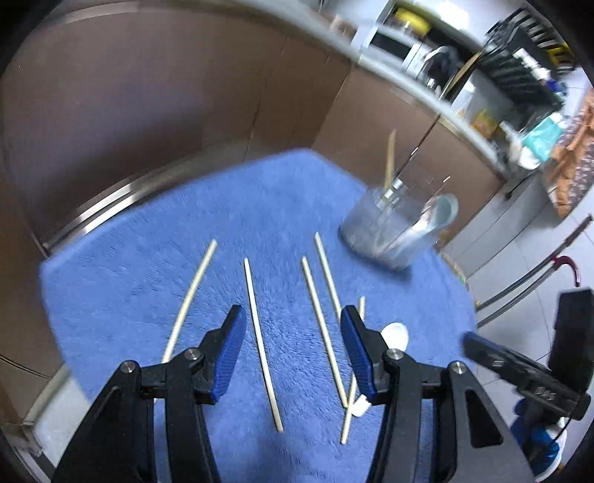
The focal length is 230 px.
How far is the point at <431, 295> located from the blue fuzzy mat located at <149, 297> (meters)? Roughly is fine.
0.45 meters.
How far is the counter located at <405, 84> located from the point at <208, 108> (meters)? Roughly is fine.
0.86 meters.
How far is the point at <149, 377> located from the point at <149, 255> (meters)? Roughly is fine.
0.20 meters.
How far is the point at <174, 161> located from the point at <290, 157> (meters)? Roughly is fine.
0.25 meters.
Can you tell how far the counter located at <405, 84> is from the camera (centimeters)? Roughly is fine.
71 centimeters.
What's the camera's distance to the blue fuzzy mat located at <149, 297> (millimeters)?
196 millimeters.
